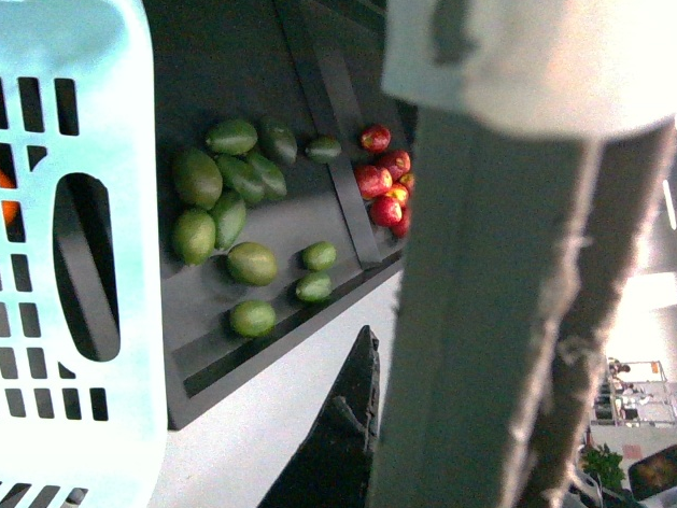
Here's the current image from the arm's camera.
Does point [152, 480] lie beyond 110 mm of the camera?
yes
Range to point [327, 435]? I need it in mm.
70 mm
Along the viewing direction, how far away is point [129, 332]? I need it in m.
0.215 m
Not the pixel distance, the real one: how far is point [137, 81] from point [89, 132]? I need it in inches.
1.3 in
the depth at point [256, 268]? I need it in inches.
23.9 in
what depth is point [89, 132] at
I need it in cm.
19.6 cm
